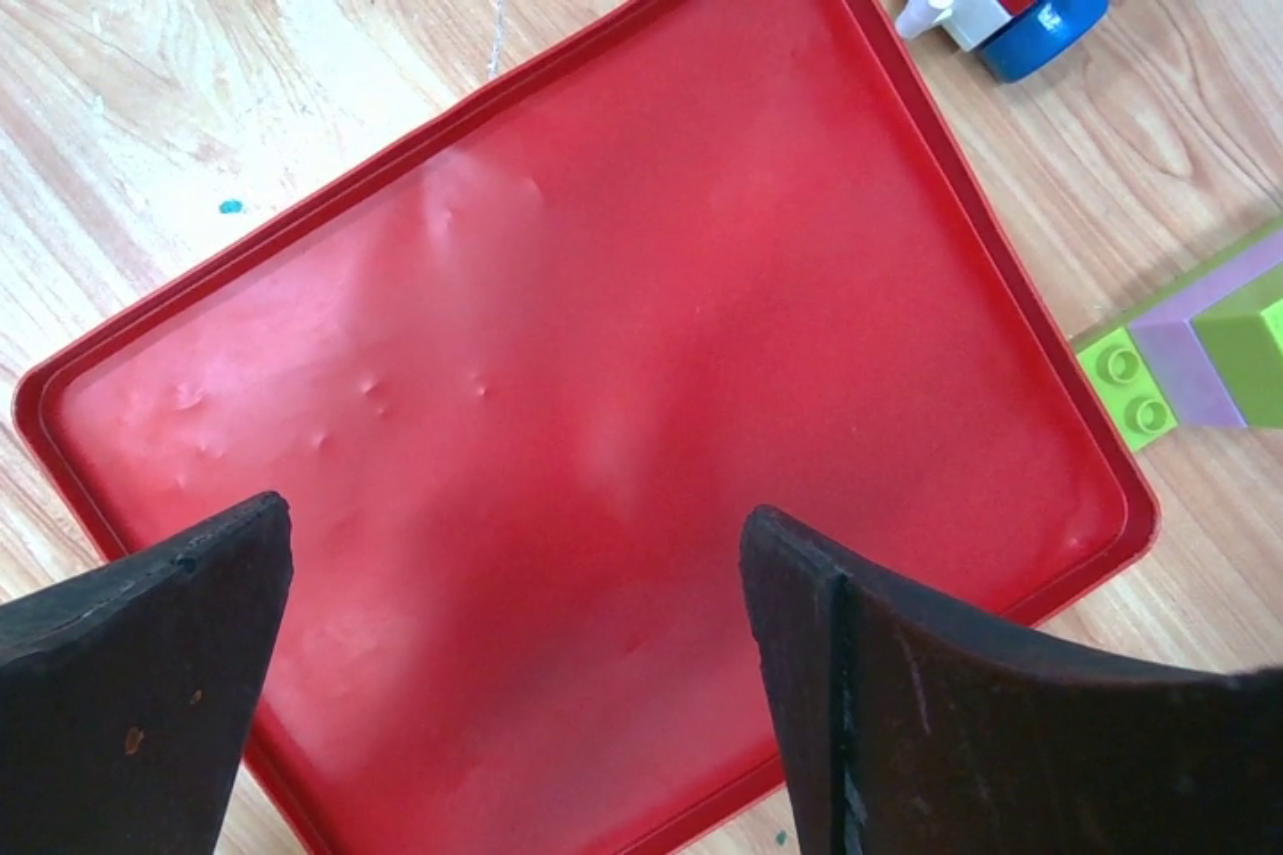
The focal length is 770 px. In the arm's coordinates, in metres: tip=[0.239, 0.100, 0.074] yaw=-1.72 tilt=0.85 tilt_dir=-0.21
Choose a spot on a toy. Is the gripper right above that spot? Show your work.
Toy: pixel (1016, 34)
Going straight down, the gripper lands at: (510, 483)
Gap right in the image ≈ 0.127 m
Gap up in the image ≈ 0.113 m
Image right, in the arm's axes = (cos(yaw), sin(yaw)) = (cos(-1.72), sin(-1.72)) = (-0.149, -0.989)
Image up, in the arm's axes = (-sin(yaw), cos(yaw)) = (0.989, -0.149)
Move = gap right * image right + gap up * image up = 0.127 * (-0.149, -0.989) + 0.113 * (0.989, -0.149) = (0.093, -0.142) m
Goal = tip + move = (0.239, 0.100) + (0.093, -0.142) = (0.332, -0.042) m
Length of the move = sqrt(0.093^2 + (-0.142)^2) = 0.170 m
Lined up (within 0.02 m)? 0.170 >= 0.02, so no
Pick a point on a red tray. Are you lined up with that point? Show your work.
Red tray: pixel (649, 310)
Going straight down, the gripper lands at: (510, 483)
Gap right in the image ≈ 0.038 m
Gap up in the image ≈ 0.047 m
Image right, in the arm's axes = (cos(yaw), sin(yaw)) = (cos(-1.72), sin(-1.72)) = (-0.149, -0.989)
Image up, in the arm's axes = (-sin(yaw), cos(yaw)) = (0.989, -0.149)
Move = gap right * image right + gap up * image up = 0.038 * (-0.149, -0.989) + 0.047 * (0.989, -0.149) = (0.041, -0.045) m
Goal = tip + move = (0.239, 0.100) + (0.041, -0.045) = (0.280, 0.055) m
Length of the move = sqrt(0.041^2 + (-0.045)^2) = 0.061 m
Lined up (within 0.02 m)? 0.061 >= 0.02, so no
